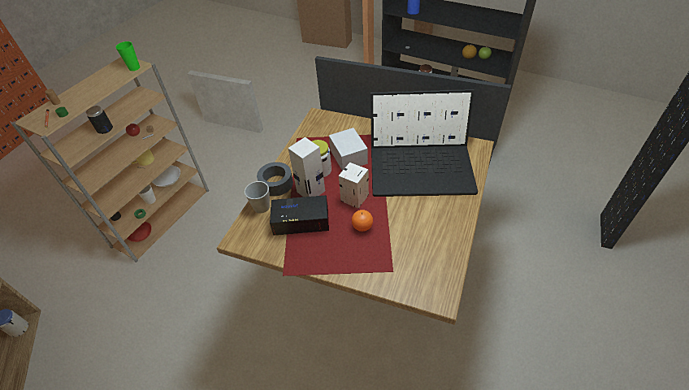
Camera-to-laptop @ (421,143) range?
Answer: About 151 cm.
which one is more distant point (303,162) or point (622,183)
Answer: Point (622,183).
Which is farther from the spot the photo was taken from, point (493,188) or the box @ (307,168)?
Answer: Point (493,188).
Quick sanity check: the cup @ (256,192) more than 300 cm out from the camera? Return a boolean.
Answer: False
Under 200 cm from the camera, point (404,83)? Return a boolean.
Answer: True
